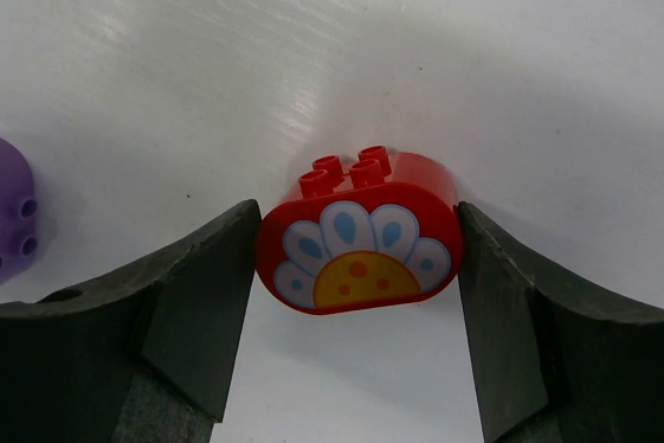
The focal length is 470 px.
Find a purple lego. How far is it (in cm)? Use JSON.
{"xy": [10, 181], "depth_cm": 17.0}
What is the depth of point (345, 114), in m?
0.162
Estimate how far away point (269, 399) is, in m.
0.198
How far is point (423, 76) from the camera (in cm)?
15.7
